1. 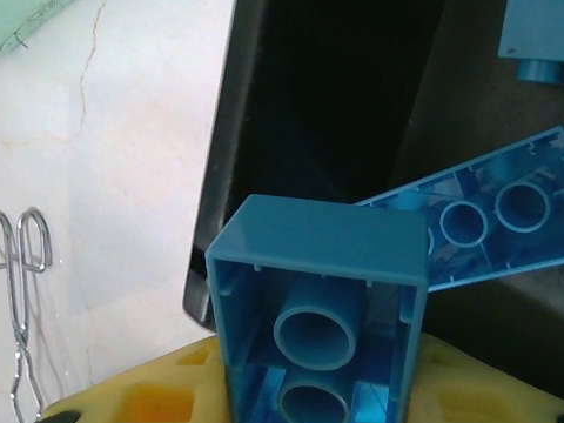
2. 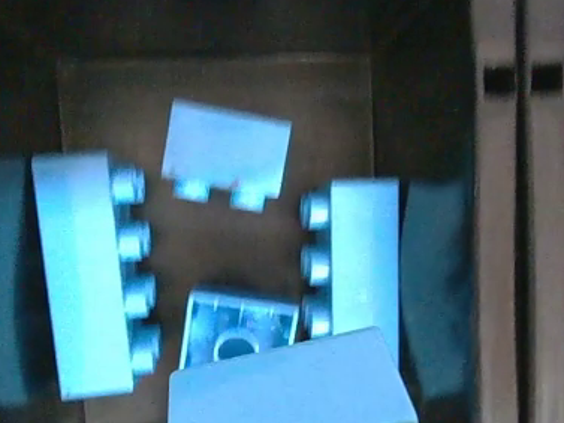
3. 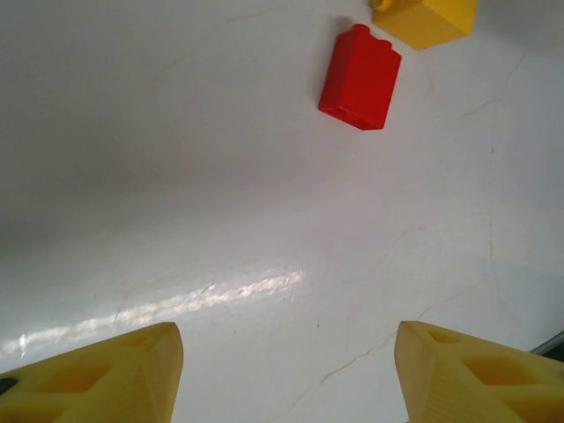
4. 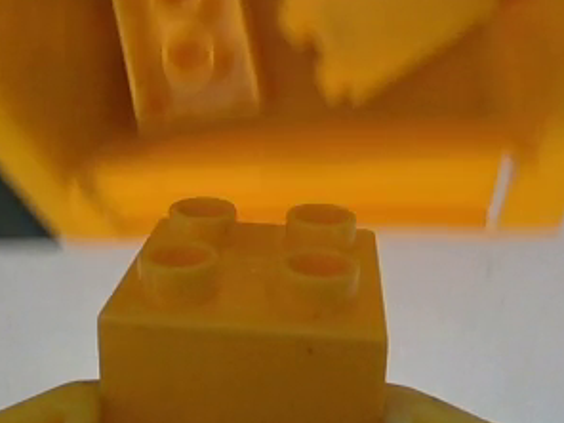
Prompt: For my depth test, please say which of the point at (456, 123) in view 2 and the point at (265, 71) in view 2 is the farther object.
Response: point at (265, 71) in view 2

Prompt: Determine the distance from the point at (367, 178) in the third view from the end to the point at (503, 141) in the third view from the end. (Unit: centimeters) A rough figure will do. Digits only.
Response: 8

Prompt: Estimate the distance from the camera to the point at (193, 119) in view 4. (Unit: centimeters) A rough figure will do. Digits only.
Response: 19

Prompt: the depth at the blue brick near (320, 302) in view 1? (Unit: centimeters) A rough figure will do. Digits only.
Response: 7

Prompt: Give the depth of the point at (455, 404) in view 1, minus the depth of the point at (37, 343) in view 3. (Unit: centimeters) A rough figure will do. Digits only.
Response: -5

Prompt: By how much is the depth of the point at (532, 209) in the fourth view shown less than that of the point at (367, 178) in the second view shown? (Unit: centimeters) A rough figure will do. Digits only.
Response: 3

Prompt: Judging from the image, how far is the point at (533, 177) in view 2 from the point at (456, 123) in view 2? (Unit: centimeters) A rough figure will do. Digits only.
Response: 2

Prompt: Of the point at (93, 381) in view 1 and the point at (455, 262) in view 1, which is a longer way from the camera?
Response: point at (93, 381) in view 1

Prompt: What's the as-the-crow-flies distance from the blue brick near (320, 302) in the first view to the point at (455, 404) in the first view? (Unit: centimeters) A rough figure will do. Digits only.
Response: 3

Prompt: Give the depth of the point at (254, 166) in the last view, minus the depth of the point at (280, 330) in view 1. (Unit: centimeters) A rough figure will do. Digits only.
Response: 9

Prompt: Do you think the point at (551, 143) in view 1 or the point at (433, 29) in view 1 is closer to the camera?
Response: point at (551, 143) in view 1

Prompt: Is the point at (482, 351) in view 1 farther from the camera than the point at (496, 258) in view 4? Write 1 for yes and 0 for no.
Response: 0

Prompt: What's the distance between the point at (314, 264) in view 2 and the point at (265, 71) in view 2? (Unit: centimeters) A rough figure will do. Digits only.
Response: 7

